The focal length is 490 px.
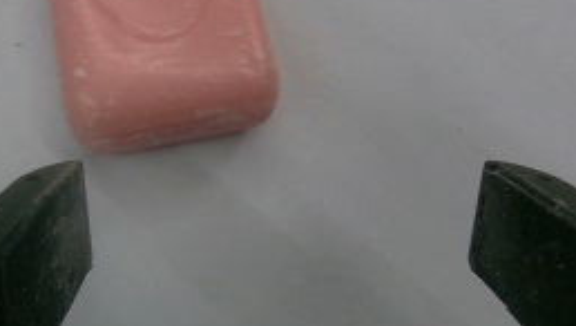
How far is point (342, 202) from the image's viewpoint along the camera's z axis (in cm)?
13.7

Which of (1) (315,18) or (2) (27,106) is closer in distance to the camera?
(2) (27,106)

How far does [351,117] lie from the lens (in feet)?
0.478

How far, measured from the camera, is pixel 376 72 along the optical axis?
15.2 cm

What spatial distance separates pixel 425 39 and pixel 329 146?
50 millimetres

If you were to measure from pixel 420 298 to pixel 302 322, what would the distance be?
3.3 centimetres

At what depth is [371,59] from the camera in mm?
153

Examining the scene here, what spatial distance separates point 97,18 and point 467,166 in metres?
0.110

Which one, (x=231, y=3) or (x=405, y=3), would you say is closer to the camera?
(x=231, y=3)

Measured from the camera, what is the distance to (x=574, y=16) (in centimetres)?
17.2

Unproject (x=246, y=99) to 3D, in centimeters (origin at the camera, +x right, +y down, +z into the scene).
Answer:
(-1.0, -1.5, 11.7)

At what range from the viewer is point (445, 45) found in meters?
0.159

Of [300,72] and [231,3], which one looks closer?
[231,3]

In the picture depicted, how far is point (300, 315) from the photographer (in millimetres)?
126

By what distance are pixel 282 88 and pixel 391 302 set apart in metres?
0.067

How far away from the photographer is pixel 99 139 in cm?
11.1

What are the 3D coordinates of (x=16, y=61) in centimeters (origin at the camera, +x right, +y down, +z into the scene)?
(-7.8, -2.9, 13.2)

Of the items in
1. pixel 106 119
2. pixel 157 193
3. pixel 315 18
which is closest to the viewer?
pixel 106 119

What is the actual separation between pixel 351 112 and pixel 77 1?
3.18 inches

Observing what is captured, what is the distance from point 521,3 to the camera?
170mm

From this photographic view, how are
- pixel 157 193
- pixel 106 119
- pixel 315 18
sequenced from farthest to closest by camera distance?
pixel 315 18, pixel 157 193, pixel 106 119

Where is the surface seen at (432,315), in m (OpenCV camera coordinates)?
(0.038, 0.041, 0.133)

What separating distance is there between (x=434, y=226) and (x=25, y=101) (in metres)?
0.119
